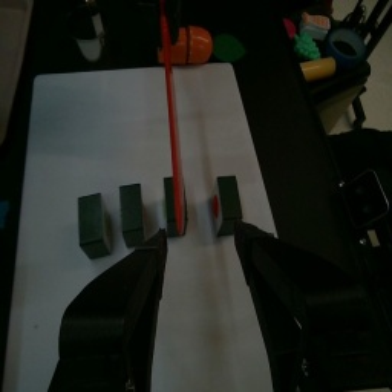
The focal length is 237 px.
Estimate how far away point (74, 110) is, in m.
0.282
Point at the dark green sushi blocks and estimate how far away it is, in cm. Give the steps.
Pixel: (135, 215)
Opposite edges: (120, 216), (141, 215)
Size in the image = sqrt((141 - 120)^2 + (216 - 215)^2) = 21 px
Actual size: about 1.7 cm
Distance = focal length * actual size / size in the image = 237 * 1.7 / 21 = 19.2 cm
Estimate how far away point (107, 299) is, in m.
0.076
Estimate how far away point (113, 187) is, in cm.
24.9
